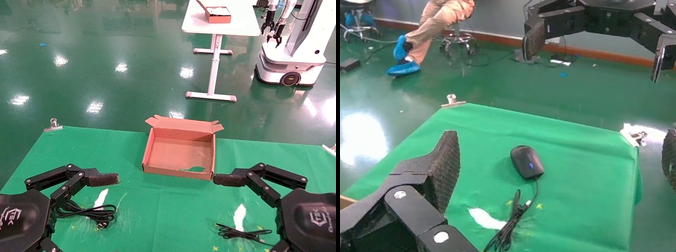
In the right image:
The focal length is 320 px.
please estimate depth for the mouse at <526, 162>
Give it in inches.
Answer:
29.8
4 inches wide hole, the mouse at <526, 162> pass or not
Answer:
yes
